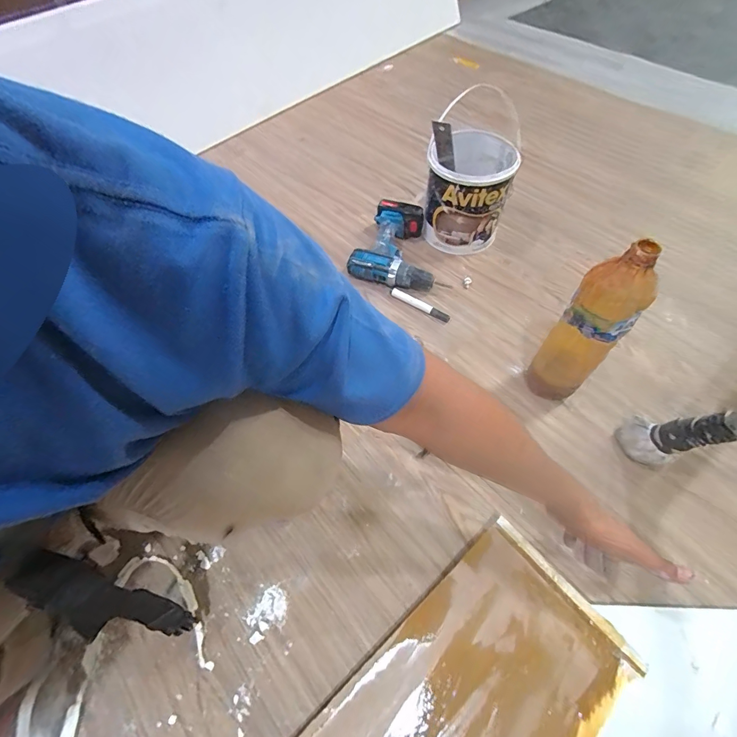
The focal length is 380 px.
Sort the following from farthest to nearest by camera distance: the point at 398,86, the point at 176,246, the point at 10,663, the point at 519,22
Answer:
the point at 519,22, the point at 398,86, the point at 10,663, the point at 176,246

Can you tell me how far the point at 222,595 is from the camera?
0.537m

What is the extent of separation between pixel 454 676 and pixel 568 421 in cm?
42.4

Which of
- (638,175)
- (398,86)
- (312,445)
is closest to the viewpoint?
(312,445)

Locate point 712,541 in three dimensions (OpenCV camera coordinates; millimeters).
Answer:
(495, 248, 548)

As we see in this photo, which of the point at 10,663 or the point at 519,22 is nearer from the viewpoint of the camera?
the point at 10,663

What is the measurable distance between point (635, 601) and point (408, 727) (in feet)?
1.097

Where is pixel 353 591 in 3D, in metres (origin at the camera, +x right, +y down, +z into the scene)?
(-0.020, 0.312, 0.533)

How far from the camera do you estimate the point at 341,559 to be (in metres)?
0.556

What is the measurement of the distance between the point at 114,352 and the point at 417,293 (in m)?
0.688

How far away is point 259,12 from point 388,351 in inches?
68.19

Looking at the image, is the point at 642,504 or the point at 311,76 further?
the point at 311,76

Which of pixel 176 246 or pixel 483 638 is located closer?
pixel 176 246

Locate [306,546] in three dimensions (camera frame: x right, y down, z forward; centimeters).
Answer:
(-9.3, 26.6, 56.8)

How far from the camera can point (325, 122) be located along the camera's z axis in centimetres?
120.9

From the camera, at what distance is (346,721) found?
44.0 centimetres

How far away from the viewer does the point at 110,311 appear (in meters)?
0.173

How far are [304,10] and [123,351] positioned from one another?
1.847 m

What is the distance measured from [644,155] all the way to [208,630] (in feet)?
4.636

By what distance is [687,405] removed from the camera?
0.654 metres

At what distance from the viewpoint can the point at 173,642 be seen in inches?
20.07

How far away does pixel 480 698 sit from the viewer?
1.459 feet

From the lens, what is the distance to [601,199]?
0.953m
